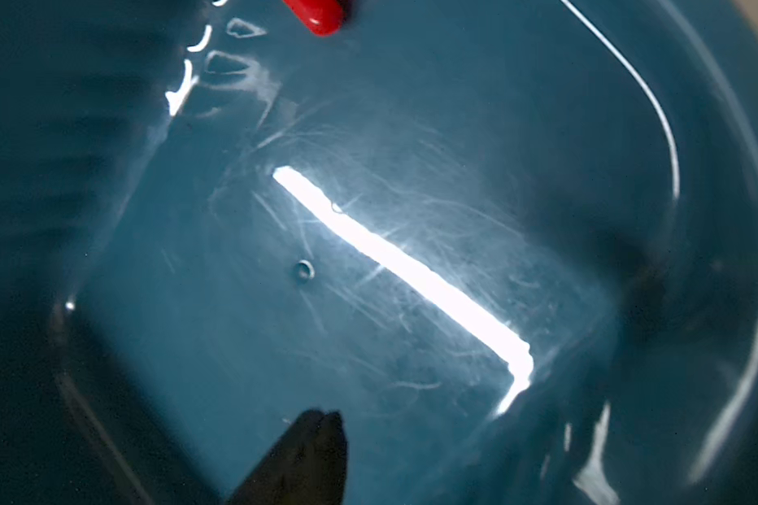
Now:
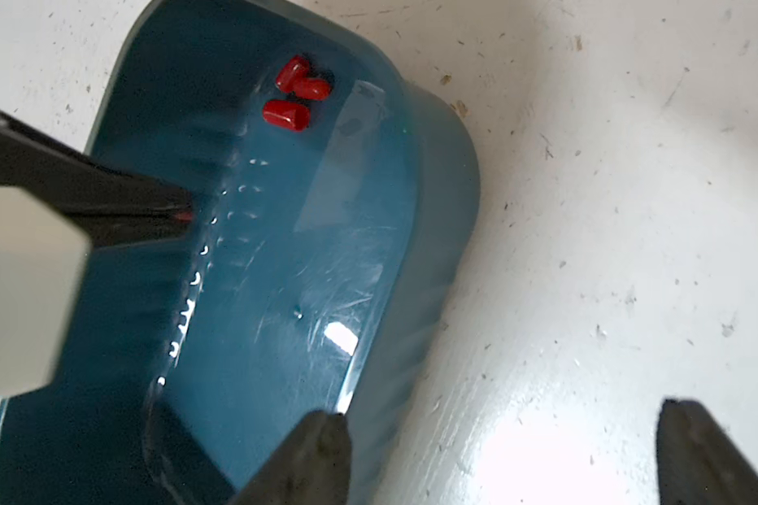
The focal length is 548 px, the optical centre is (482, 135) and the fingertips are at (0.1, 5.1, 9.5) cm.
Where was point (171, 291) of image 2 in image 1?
[94, 169]
